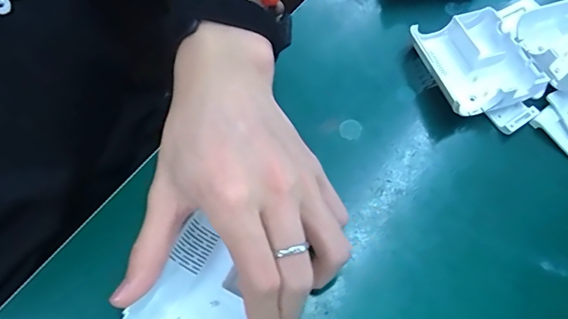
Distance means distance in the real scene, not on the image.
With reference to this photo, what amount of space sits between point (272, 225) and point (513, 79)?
20.7cm

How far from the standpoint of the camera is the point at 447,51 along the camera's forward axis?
0.319 meters

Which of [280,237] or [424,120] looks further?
[424,120]

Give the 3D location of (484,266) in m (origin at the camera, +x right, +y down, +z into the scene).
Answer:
(0.123, 0.066, 0.255)

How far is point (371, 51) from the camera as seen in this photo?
12.88 inches

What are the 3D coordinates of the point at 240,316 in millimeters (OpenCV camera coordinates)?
(-24, 87, 233)

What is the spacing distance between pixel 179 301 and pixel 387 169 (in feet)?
0.503

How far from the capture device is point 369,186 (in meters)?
0.278

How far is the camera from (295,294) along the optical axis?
20.2 centimetres

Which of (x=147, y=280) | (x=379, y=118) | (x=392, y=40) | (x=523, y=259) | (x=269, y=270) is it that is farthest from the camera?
(x=392, y=40)

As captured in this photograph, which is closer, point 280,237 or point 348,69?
point 280,237

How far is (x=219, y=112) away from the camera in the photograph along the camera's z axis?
213 millimetres

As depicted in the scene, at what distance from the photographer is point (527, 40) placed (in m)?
0.313

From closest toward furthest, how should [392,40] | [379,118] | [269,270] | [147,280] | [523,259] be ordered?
1. [269,270]
2. [147,280]
3. [523,259]
4. [379,118]
5. [392,40]

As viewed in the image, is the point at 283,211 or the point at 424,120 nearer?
the point at 283,211

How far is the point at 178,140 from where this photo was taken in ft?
0.703

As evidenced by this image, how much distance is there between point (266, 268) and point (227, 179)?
4.4 centimetres

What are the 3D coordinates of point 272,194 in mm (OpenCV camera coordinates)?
(-5, 17, 200)

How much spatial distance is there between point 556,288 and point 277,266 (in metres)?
0.179

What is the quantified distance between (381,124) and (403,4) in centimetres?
11.6

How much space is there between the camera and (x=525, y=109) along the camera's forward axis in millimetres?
297

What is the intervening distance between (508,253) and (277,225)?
0.154 metres

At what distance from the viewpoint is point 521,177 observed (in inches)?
10.85
